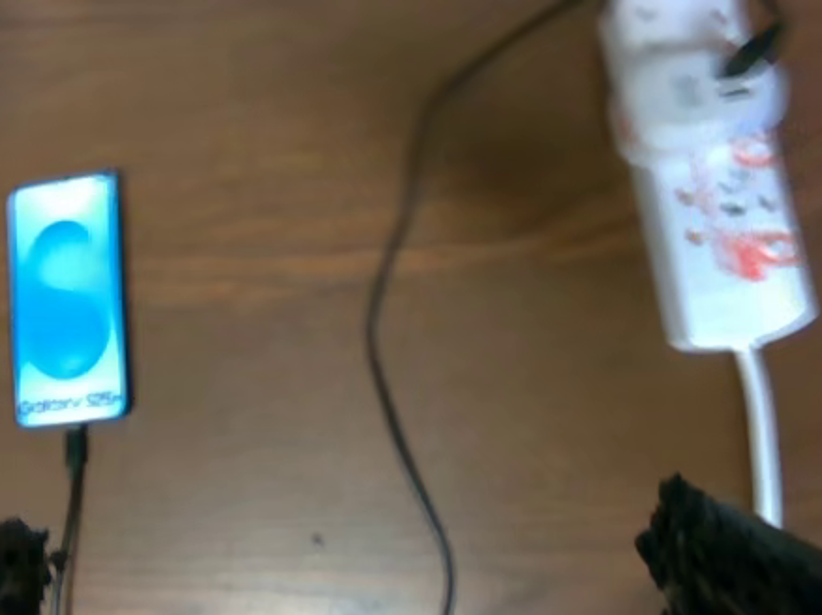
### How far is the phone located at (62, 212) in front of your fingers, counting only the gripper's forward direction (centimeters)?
30.6 centimeters

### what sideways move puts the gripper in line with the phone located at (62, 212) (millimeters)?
left: 166 millimeters

